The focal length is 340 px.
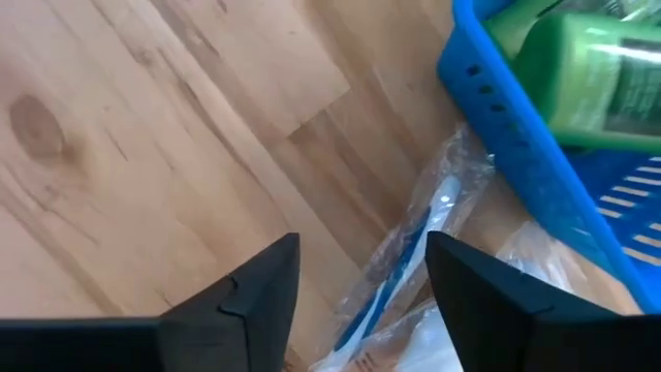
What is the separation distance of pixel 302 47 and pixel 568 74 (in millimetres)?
93

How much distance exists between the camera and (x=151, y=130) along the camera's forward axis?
0.433ft

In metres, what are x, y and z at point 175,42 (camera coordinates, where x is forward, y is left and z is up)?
(0.131, 0.064, 0.056)

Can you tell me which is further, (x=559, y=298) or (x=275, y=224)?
(x=275, y=224)

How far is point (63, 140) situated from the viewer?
5.09 inches

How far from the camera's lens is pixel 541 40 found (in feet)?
0.330

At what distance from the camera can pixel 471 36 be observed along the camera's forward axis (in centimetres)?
8.3

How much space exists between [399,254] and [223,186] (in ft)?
0.258

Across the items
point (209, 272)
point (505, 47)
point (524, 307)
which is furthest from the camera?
point (209, 272)

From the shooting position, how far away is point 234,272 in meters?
0.075

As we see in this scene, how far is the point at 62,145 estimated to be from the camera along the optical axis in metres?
0.129

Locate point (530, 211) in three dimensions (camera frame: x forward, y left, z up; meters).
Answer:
(0.147, -0.085, -0.011)

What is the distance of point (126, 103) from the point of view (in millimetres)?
131

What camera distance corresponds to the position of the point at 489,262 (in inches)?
3.18

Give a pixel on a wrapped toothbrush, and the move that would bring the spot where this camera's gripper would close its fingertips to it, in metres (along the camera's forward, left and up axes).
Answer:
[398,273], offset (0.032, -0.015, -0.018)

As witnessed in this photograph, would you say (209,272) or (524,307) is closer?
(524,307)

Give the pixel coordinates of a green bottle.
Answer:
(599, 72)

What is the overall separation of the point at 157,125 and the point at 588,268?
0.197 metres

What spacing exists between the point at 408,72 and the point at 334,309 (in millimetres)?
105
